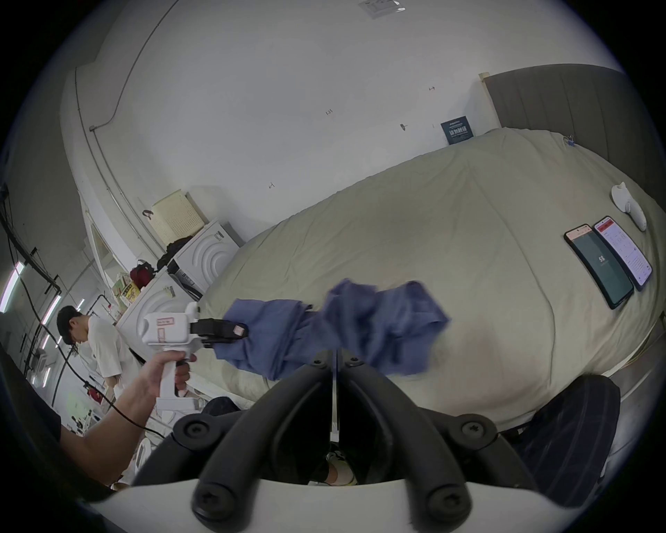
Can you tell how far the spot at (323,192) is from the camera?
127.0cm
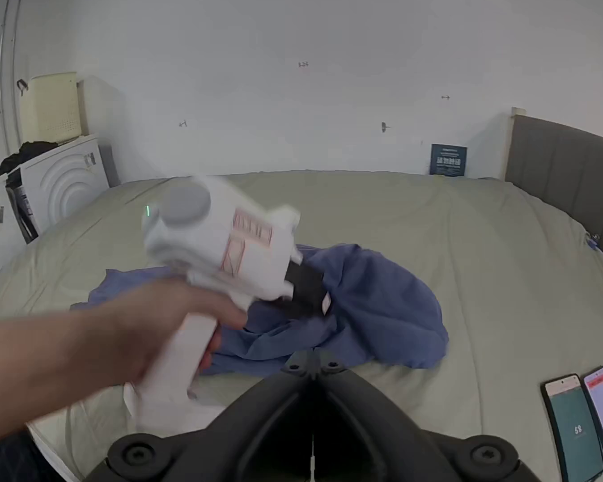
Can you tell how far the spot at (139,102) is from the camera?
109.8cm
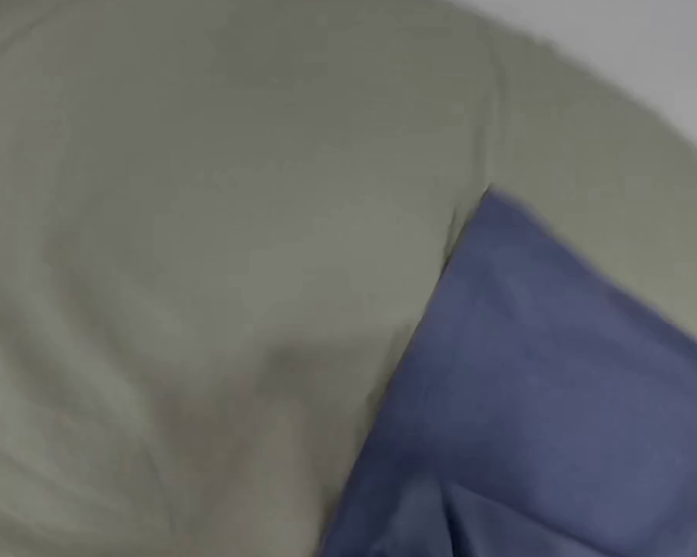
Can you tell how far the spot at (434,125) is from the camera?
30.5cm
